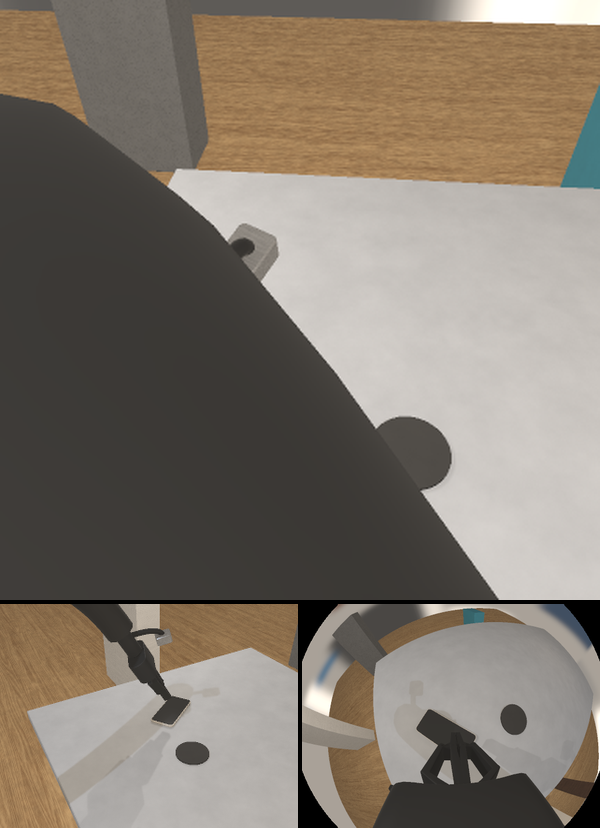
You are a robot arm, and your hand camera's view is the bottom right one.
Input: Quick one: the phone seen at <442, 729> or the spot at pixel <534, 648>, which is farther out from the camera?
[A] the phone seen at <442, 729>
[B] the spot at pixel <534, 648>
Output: [B] the spot at pixel <534, 648>
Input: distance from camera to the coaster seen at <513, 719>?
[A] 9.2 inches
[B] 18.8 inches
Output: [A] 9.2 inches
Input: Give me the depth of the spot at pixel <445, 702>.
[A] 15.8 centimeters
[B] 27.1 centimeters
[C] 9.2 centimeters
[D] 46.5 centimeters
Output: [B] 27.1 centimeters
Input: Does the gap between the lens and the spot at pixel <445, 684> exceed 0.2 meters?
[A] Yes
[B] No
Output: [A] Yes
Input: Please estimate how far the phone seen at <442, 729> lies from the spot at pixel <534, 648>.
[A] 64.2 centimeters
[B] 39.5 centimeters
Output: [A] 64.2 centimeters
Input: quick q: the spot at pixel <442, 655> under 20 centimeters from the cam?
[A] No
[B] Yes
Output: [A] No
